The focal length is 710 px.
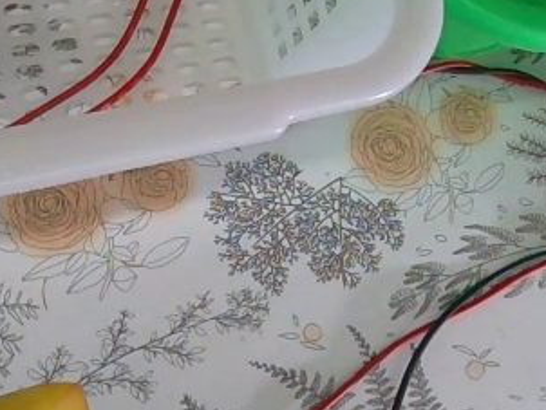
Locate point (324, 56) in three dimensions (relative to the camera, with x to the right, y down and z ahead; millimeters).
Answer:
(20, -56, 264)

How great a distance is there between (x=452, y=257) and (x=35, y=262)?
174mm

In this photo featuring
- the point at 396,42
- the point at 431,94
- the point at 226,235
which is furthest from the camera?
the point at 431,94

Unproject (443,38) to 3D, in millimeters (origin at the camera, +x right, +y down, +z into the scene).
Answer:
(74, -72, 295)

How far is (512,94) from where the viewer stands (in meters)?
0.335

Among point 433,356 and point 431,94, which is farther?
point 431,94

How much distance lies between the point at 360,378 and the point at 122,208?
0.389 ft

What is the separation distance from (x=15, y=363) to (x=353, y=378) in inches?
5.10

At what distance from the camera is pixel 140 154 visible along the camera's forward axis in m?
0.190

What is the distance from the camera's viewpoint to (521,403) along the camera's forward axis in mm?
303

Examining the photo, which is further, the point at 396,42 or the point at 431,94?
the point at 431,94

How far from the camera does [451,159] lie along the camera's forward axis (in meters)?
0.322

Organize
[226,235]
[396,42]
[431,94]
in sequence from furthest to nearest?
[431,94] → [226,235] → [396,42]

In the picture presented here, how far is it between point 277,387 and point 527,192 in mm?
147

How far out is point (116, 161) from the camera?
189 millimetres

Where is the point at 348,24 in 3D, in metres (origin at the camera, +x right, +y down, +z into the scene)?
(0.027, -0.065, 0.247)

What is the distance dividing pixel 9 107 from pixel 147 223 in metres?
0.071

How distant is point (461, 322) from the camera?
306 mm

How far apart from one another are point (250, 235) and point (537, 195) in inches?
5.45

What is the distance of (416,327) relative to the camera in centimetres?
30.1

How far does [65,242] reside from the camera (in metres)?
0.284

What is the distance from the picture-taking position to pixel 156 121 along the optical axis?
19.2 centimetres
